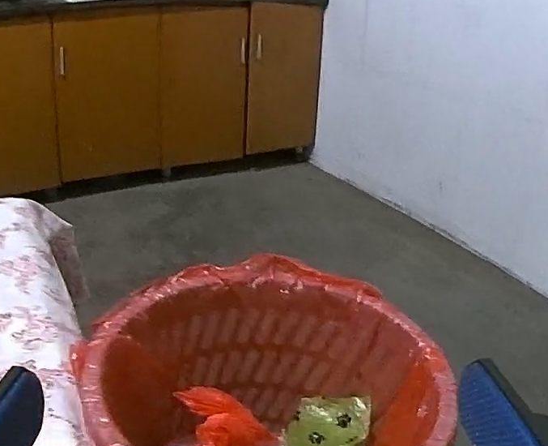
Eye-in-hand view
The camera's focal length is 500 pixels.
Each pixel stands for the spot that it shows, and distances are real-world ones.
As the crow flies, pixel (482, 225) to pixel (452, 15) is 0.72 m.
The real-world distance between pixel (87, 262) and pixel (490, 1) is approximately 1.52 m.
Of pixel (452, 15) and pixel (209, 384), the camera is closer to pixel (209, 384).
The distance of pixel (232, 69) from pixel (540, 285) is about 1.43 m.
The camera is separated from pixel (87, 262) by 1.46 m.
